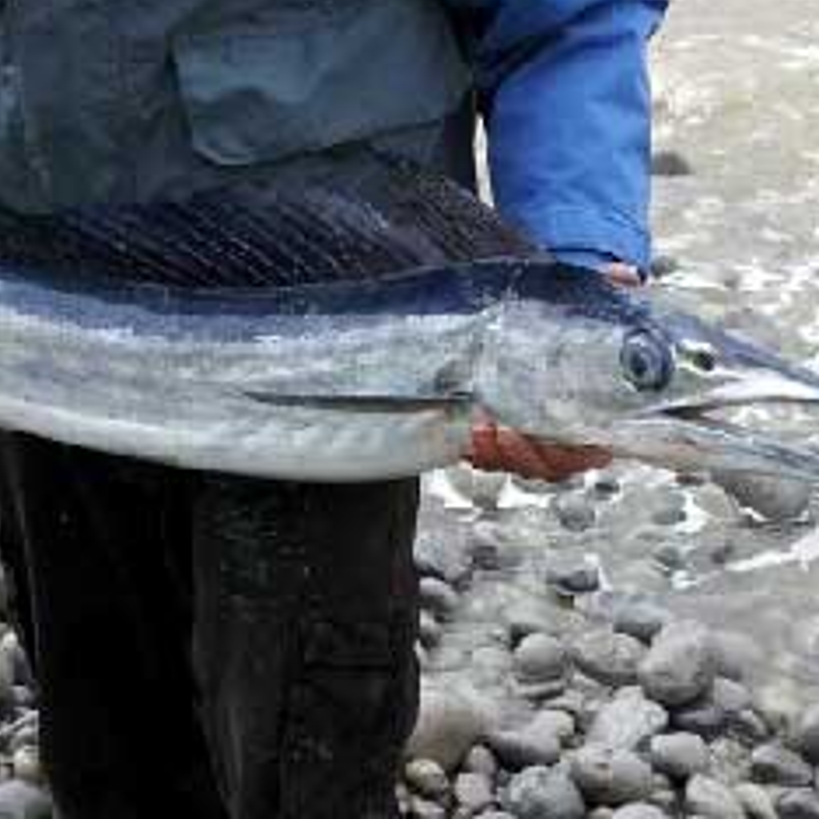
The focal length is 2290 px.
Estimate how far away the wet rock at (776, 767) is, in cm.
386.1
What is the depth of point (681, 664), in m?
4.027
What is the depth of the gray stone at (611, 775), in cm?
367.4
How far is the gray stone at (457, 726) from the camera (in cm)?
370.3
